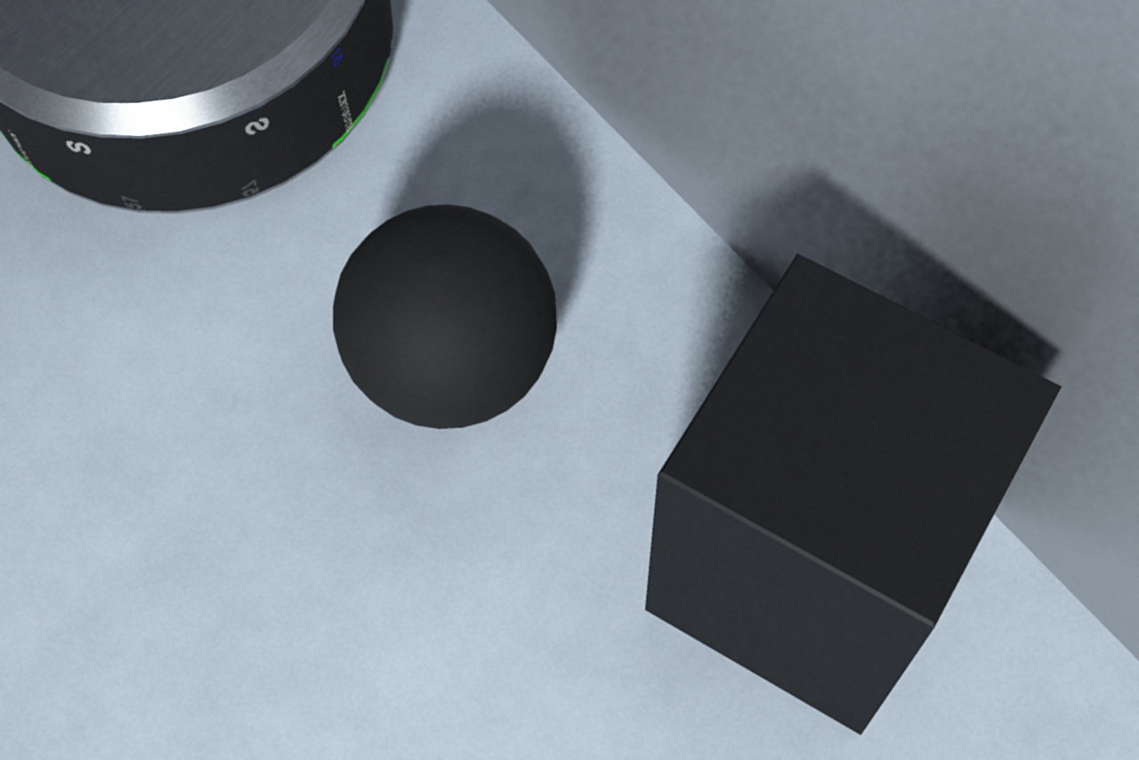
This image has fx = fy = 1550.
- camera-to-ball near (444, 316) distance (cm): 26
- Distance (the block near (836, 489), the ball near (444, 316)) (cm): 8
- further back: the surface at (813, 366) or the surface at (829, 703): surface at (829, 703)
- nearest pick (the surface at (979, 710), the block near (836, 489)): block near (836, 489)
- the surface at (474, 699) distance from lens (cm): 27
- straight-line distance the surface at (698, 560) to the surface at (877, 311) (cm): 5
